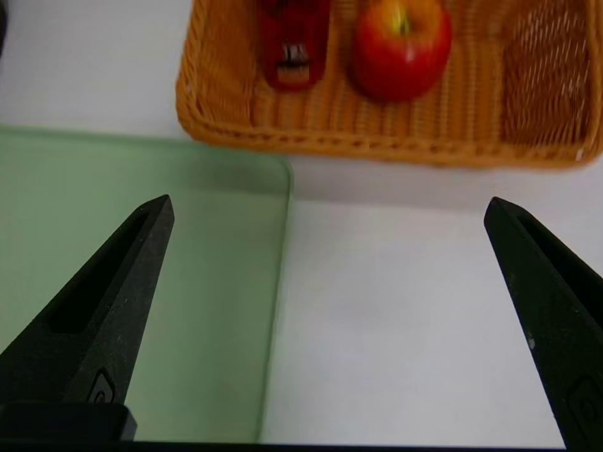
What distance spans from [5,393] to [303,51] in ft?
0.984

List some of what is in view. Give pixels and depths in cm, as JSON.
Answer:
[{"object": "light green tray", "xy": [75, 188], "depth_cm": 36.8}, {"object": "red apple", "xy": [401, 54], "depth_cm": 30.5}, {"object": "red can", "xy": [293, 38], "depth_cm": 29.8}]

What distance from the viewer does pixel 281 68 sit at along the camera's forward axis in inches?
12.90

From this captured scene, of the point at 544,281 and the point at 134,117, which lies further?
the point at 134,117

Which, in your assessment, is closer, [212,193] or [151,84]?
[212,193]

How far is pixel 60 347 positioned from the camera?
0.068 metres

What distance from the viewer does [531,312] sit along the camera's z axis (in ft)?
0.315

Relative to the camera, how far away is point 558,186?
357 millimetres

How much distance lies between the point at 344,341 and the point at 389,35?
0.781 feet

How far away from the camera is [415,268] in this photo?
1.120 feet

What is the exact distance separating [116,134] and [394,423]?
349mm

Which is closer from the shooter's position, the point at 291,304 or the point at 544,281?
the point at 544,281

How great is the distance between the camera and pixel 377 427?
31.0 cm

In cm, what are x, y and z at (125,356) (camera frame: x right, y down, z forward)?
(-3.7, 2.8, 8.5)

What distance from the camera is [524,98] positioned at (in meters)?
0.341

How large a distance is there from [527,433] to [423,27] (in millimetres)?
312

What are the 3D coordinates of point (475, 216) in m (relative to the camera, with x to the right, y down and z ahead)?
(0.149, -0.008, 0.352)

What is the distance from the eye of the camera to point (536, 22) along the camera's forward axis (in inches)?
13.27
